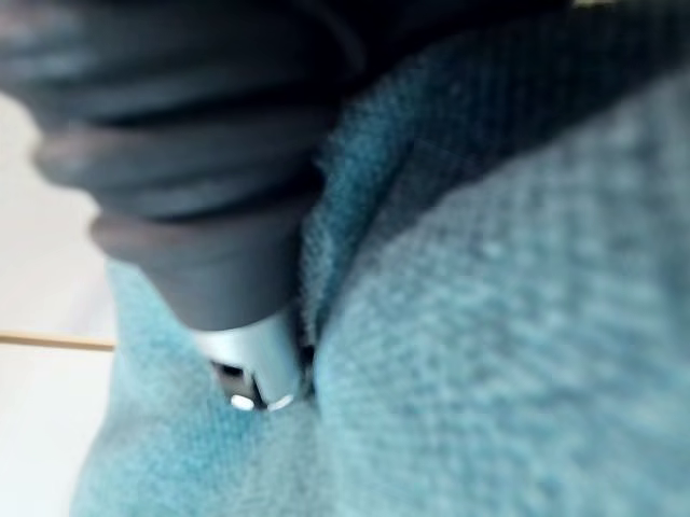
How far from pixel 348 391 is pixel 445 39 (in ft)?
0.248

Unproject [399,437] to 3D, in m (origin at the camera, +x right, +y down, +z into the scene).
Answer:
(0.012, 0.032, 0.062)

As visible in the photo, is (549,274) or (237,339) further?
(237,339)

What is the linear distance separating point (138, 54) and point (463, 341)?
64 mm

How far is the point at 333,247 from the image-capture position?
0.244 feet

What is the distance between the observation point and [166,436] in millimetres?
95

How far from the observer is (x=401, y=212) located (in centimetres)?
6.5

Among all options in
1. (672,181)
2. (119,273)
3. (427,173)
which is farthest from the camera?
(119,273)

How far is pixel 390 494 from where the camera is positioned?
6.2cm

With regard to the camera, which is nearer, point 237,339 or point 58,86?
point 58,86

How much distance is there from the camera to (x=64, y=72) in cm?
4.4

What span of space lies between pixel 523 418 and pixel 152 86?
0.238 ft

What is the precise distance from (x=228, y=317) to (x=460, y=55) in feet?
0.237

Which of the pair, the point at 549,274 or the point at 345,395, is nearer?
the point at 549,274

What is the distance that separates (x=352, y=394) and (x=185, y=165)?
0.187ft

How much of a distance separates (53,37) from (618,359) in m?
0.084

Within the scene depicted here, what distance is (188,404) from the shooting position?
0.312 feet

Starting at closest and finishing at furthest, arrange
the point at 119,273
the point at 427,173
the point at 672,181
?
the point at 672,181
the point at 427,173
the point at 119,273

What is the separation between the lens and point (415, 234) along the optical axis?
0.201 ft

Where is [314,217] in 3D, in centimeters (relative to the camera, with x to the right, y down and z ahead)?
(-0.5, -1.2, 7.1)

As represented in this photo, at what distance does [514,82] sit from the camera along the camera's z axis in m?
0.053

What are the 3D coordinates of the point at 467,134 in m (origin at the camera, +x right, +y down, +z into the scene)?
(0.024, -0.025, 0.059)

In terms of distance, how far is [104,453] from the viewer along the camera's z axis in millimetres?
102
